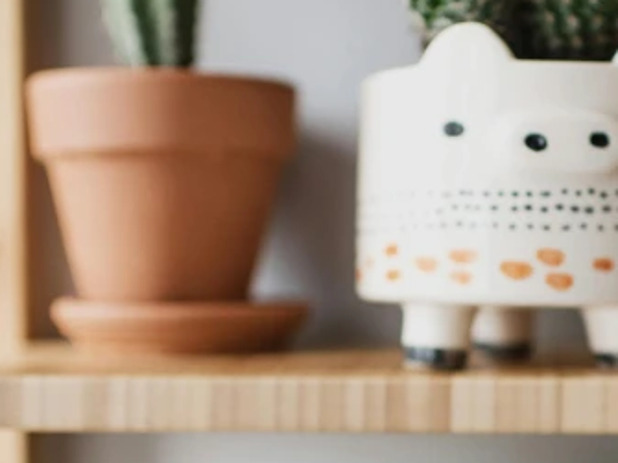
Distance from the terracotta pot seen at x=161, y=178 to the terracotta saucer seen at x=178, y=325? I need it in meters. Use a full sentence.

The segment joining the terracotta saucer seen at x=178, y=325 and the terracotta pot seen at x=161, y=178 has a length of 0.049 m.

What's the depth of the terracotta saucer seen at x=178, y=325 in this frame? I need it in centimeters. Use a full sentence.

The depth of the terracotta saucer seen at x=178, y=325 is 67.7 cm.

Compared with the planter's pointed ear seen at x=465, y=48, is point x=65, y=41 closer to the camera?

No

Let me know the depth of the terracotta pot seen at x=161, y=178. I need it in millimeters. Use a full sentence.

The terracotta pot seen at x=161, y=178 sits 683 mm from the camera.

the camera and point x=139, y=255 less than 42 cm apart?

No

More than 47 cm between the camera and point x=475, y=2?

Yes

